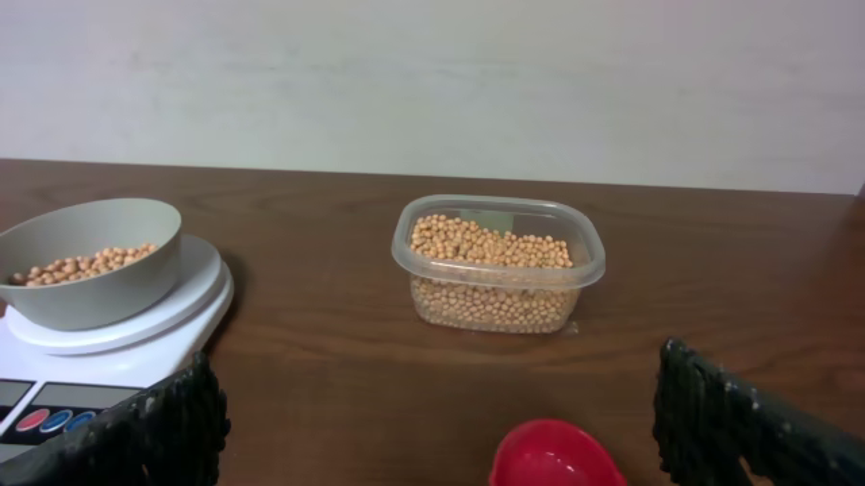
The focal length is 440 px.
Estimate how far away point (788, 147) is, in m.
0.585
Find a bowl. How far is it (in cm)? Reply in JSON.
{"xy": [83, 304], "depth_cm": 27.1}
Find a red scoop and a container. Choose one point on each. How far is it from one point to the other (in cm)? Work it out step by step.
Red scoop: at (550, 454), depth ~ 24.2 cm
Container: at (473, 296), depth ~ 32.5 cm
Offset in the image plane ~ 8.5 cm
Depth offset = 32.5 - 24.2 = 8.3 cm
Straight-line distance = sqrt(offset in the image plane**2 + depth offset**2) = sqrt(8.5**2 + 8.3**2) = 11.9 cm
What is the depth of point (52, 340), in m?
0.287
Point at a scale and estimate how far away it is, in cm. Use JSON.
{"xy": [73, 371], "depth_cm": 28.6}
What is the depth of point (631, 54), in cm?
53.4
